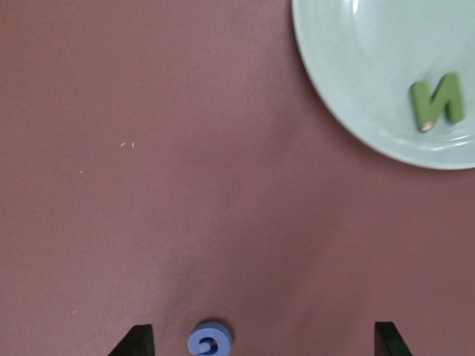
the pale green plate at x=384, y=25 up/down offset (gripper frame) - 0.156 metres up
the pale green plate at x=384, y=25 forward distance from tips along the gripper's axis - 0.087 metres
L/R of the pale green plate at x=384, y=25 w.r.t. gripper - right
